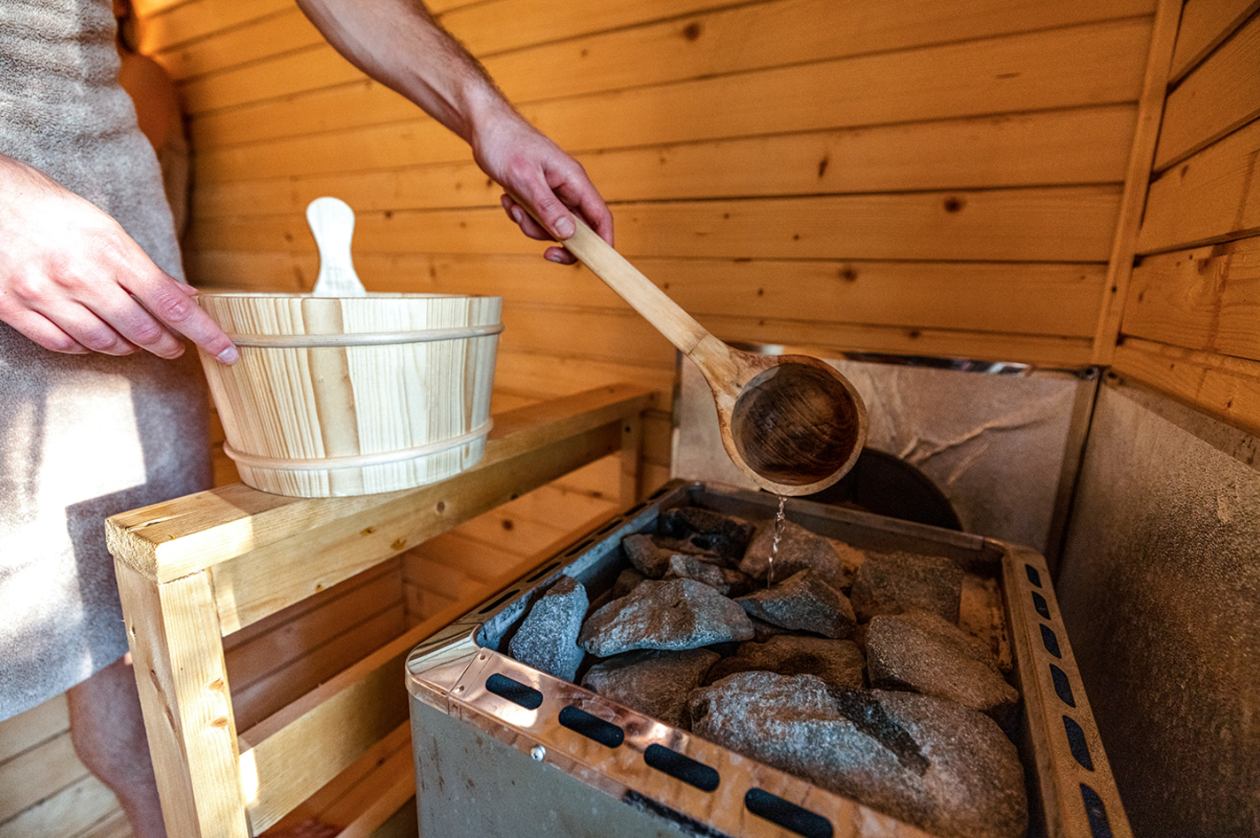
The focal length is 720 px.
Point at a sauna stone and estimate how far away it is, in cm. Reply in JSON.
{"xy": [665, 619], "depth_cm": 62.2}
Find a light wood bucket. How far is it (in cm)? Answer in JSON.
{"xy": [353, 388], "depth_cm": 56.8}
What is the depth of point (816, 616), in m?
0.661
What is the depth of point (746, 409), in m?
0.725
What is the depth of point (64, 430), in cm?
65.4
